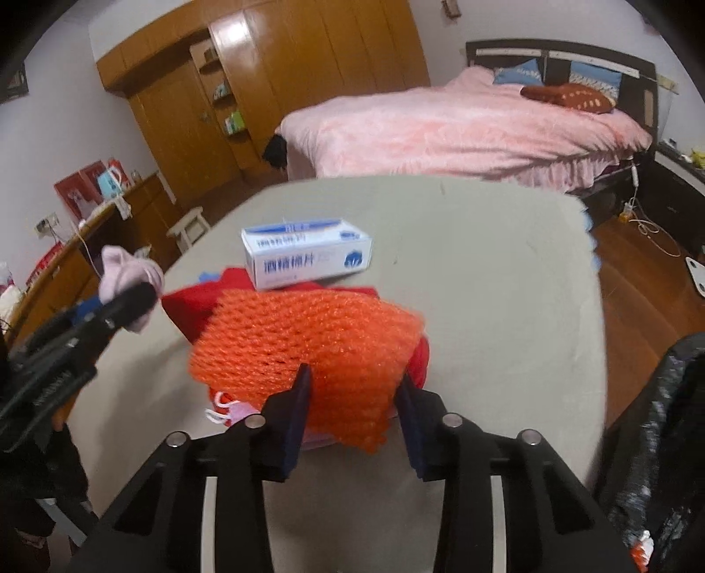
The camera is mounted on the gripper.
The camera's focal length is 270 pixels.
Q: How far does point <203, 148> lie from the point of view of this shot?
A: 265 cm.
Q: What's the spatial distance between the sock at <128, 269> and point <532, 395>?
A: 26 cm.
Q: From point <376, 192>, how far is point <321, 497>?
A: 35 cm.
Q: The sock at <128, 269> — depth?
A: 12 cm.
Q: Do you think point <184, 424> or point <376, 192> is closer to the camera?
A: Point <184, 424>.
